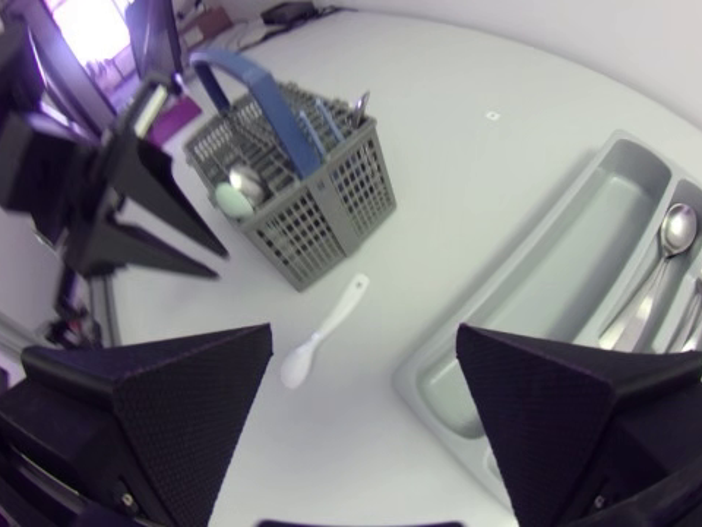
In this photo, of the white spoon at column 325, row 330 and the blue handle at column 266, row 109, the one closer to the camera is the blue handle.
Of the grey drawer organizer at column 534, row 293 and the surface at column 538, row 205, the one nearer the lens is the grey drawer organizer at column 534, row 293.
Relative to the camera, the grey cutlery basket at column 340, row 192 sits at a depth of 284 millimetres.
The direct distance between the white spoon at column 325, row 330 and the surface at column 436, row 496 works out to 183 millimetres.
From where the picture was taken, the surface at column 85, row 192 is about 139 millimetres away.
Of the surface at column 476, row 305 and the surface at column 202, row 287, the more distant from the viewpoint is the surface at column 202, row 287.
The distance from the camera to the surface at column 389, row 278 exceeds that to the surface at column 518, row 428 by 257 millimetres.
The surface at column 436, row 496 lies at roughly 207 millimetres from the camera.
